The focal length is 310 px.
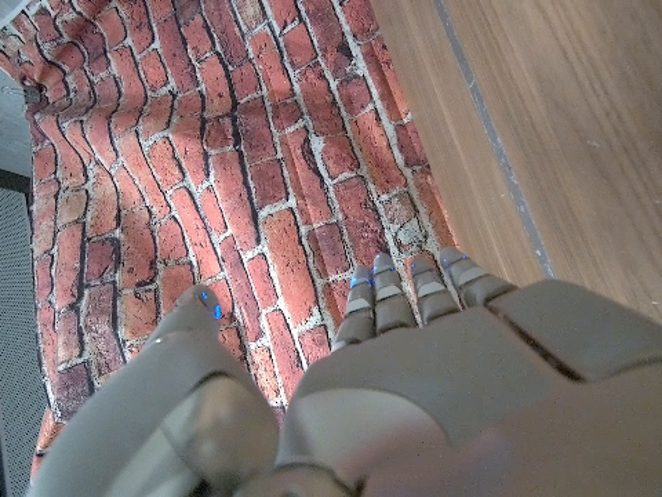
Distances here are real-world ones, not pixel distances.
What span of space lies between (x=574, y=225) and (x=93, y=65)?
1.064m

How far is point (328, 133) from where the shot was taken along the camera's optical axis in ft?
1.927

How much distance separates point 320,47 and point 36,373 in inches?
58.35

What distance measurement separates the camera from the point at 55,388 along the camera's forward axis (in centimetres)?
56.8

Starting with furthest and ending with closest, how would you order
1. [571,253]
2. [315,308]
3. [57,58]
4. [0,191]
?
[0,191] > [57,58] > [315,308] > [571,253]

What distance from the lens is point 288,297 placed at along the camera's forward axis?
507mm

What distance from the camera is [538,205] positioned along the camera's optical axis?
0.232m

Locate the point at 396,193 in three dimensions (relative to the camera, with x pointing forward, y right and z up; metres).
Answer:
(0.533, 0.116, 0.087)

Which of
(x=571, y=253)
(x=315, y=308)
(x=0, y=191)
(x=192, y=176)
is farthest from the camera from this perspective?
(x=0, y=191)

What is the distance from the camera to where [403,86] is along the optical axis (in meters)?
0.555

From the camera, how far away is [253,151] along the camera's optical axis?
594 mm

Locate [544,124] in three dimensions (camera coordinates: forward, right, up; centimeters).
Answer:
(19.7, 14.0, 7.4)

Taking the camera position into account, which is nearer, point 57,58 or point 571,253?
point 571,253

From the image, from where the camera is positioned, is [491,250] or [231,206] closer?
[491,250]

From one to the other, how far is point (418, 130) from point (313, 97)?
0.238 meters

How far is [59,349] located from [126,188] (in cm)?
32.5

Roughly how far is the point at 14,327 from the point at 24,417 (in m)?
0.305

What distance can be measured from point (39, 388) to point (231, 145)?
1.282 metres

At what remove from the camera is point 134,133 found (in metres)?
0.671

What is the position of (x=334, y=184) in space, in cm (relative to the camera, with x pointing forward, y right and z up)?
(54.7, 0.8, 10.4)

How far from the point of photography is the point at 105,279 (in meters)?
0.620

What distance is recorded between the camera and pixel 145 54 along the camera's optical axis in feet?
2.555
